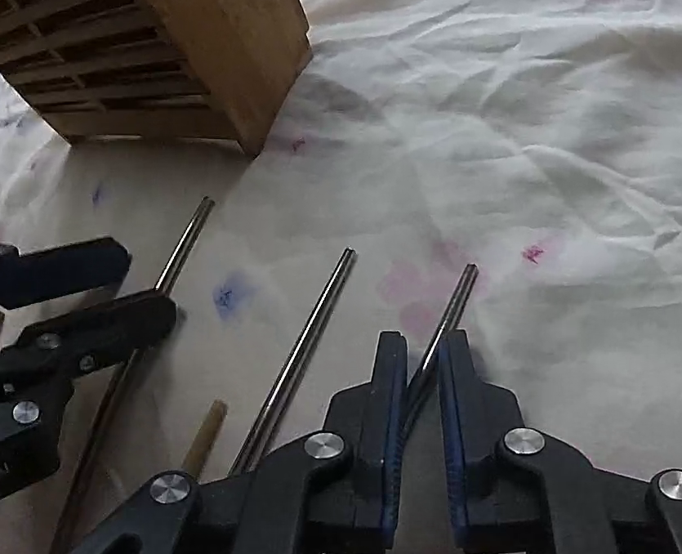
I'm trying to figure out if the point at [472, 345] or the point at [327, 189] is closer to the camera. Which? the point at [472, 345]
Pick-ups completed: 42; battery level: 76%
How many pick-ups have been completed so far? So far, 42 pick-ups have been completed.
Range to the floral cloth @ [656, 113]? 13.0 cm
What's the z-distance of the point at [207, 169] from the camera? 19.0 cm
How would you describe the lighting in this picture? The lighting is rather dim and muted, with soft shadows.
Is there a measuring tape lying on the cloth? No, there isn't one.
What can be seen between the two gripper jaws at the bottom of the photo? A thin, shiny metal rod
